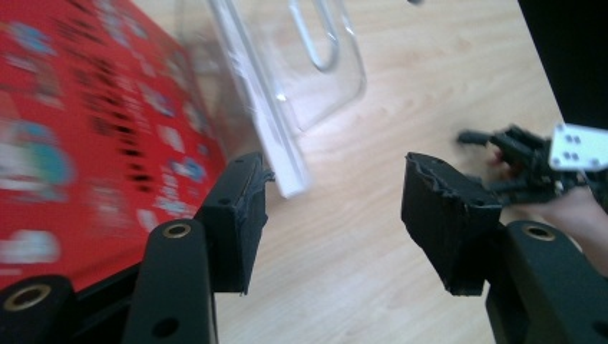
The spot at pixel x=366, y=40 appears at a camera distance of 16.4 inches.
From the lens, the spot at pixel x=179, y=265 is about 2.4 inches away.
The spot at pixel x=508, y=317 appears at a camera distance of 2.6 inches.
